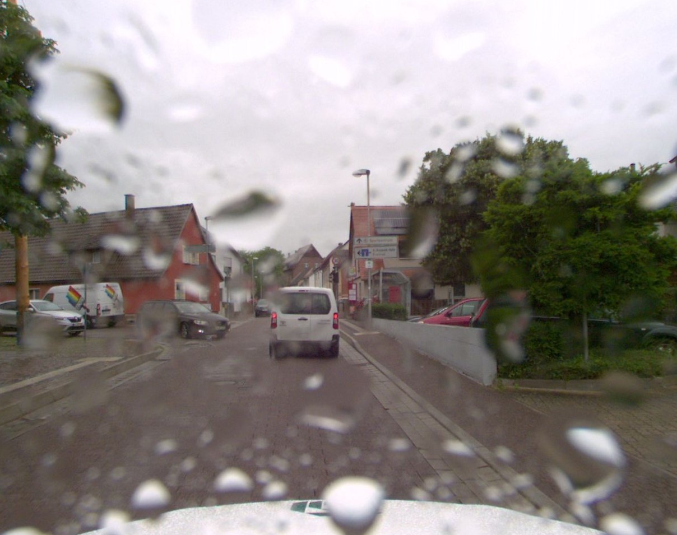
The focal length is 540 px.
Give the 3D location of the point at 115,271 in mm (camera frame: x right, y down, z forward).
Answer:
(-14454, 303, 34845)

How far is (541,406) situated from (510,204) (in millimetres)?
3672

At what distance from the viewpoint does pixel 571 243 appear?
8.23 m

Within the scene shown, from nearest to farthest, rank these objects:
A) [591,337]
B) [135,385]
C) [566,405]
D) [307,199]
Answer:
[566,405]
[135,385]
[591,337]
[307,199]

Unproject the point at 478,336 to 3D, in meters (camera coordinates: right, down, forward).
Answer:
(2.28, 1.13, 8.93)

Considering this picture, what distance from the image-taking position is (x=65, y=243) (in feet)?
125

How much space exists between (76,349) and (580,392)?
1255 cm

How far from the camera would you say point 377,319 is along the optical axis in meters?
20.5

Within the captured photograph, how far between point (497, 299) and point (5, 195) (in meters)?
10.3

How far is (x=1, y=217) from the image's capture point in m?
14.5

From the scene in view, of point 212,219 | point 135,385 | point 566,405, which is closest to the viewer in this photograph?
point 566,405

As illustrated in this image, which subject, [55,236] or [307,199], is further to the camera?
[307,199]

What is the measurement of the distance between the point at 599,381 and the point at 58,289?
97.3ft

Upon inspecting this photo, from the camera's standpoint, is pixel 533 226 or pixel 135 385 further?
pixel 135 385

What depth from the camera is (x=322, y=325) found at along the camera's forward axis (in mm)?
13170

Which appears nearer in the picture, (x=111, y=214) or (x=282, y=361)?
(x=282, y=361)

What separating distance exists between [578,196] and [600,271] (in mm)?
1596

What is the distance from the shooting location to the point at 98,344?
1669 cm

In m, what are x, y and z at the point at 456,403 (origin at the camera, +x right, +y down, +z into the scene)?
(1.59, 1.83, 7.32)

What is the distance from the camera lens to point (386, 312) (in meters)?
22.2

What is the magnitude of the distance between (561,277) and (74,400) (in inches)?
303

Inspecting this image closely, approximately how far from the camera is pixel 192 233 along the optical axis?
37.6 meters

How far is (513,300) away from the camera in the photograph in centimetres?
907
